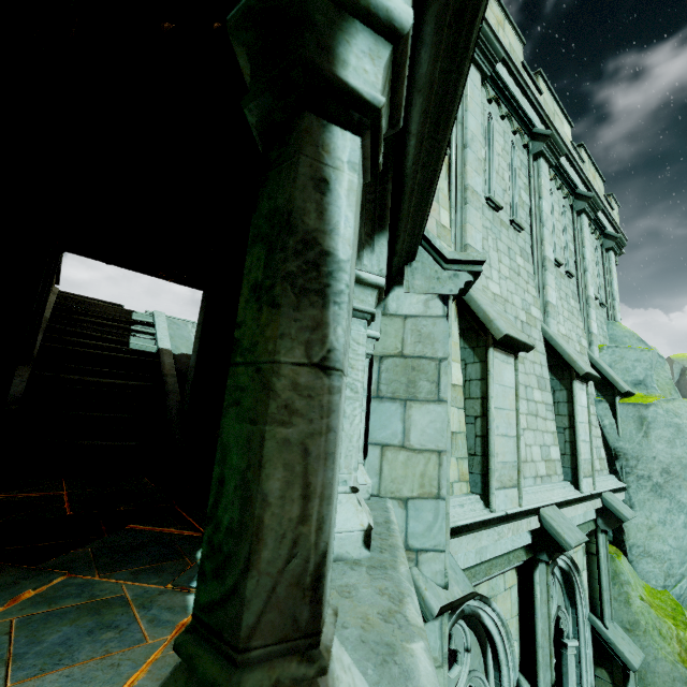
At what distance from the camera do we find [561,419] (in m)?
6.90

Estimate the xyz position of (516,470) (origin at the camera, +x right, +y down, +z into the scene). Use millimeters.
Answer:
(2458, 1804, 4871)

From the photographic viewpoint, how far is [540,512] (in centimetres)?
509

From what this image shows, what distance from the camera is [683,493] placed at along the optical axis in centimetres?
822

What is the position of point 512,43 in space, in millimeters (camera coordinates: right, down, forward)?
(4068, -7220, 8266)

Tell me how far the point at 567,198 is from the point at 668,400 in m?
6.31

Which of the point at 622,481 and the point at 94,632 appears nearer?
the point at 94,632

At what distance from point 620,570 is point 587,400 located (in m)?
3.86

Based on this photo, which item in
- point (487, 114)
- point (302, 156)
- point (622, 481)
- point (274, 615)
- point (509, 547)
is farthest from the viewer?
point (622, 481)

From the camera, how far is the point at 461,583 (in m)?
3.11

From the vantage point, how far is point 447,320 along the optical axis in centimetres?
345

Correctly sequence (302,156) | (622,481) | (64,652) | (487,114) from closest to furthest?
(302,156) → (64,652) → (487,114) → (622,481)

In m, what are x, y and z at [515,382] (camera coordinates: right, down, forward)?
(2.58, 0.59, 5.15)

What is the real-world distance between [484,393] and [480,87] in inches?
236

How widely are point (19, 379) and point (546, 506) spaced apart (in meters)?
9.30

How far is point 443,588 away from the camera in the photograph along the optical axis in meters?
2.95

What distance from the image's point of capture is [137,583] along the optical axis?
8.27ft

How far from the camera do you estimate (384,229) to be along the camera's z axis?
2.11m

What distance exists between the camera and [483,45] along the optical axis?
6.36 meters

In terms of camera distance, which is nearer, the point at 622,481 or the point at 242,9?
the point at 242,9

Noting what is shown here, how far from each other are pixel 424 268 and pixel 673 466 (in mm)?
9330

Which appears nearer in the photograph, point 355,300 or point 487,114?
point 355,300

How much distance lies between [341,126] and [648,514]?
446 inches
